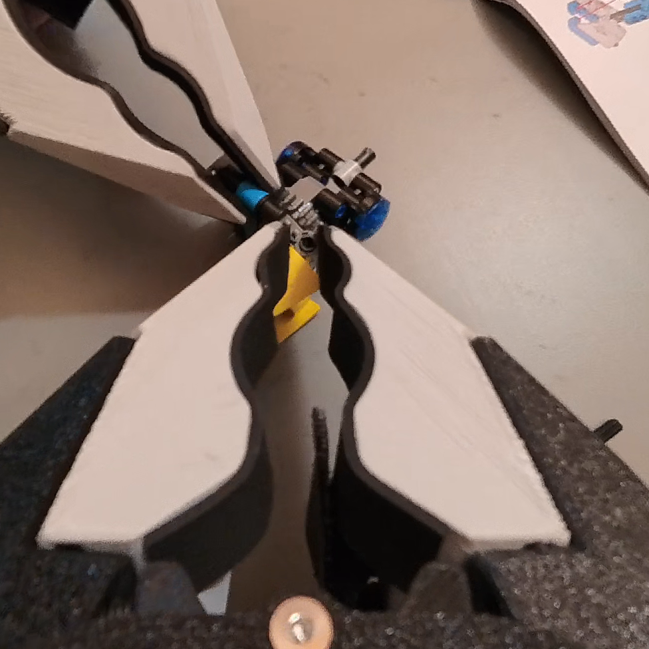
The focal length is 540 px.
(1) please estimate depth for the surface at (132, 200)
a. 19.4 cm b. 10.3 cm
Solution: a. 19.4 cm
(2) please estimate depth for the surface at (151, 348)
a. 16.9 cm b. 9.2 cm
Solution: b. 9.2 cm
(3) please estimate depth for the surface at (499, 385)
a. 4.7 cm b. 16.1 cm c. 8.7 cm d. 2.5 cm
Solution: c. 8.7 cm
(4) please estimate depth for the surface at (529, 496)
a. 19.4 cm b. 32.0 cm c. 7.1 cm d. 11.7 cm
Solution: c. 7.1 cm
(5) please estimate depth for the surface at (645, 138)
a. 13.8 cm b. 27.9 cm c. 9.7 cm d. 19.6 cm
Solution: d. 19.6 cm
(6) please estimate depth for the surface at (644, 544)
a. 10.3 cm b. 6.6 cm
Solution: b. 6.6 cm
